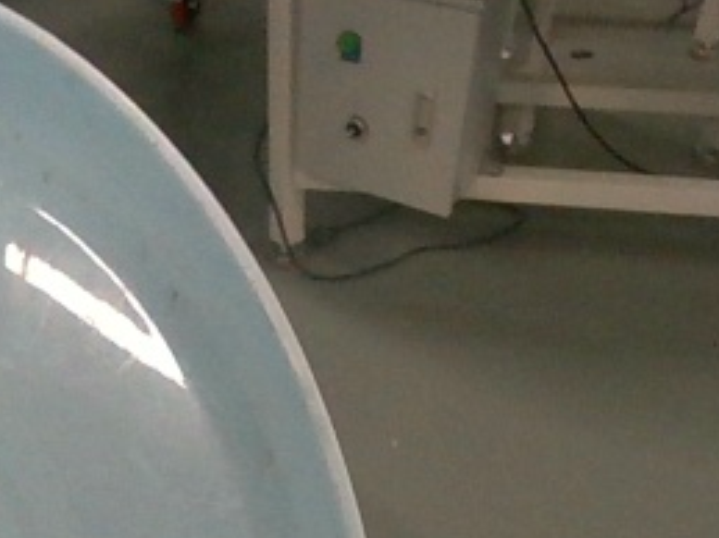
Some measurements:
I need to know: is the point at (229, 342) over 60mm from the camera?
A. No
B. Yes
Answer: B
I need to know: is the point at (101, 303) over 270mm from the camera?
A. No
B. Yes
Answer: A
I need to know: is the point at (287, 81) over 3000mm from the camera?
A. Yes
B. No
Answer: B
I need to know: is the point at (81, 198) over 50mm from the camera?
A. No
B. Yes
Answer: B
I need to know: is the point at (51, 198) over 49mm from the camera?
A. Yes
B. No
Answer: A
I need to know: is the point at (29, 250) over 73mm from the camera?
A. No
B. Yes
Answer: B
